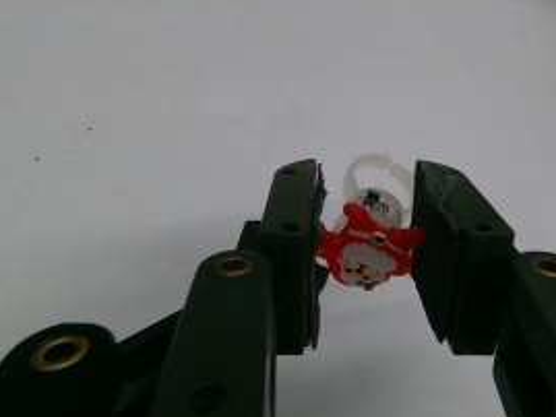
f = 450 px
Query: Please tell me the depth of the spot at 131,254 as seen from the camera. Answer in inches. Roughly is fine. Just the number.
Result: 6
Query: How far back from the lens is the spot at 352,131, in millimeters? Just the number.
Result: 200
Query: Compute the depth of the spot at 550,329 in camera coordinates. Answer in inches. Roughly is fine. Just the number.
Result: 2
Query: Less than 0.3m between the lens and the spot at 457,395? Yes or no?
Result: yes
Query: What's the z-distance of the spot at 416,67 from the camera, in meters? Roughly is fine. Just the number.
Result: 0.23
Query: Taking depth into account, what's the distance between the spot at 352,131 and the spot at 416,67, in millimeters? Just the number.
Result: 66
